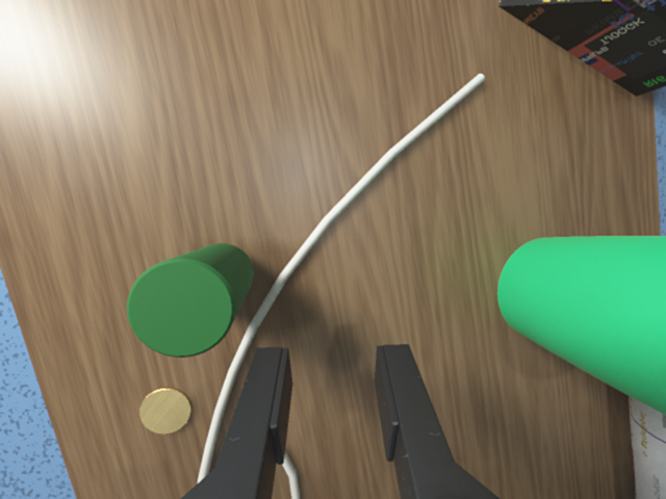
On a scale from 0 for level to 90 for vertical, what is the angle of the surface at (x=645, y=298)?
89 deg
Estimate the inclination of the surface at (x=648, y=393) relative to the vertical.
2 deg
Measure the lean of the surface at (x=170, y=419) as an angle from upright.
90 deg
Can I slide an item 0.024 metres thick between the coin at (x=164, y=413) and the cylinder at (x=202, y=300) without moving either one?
yes
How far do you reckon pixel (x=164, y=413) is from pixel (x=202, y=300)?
0.095 metres
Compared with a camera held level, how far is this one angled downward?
79 deg
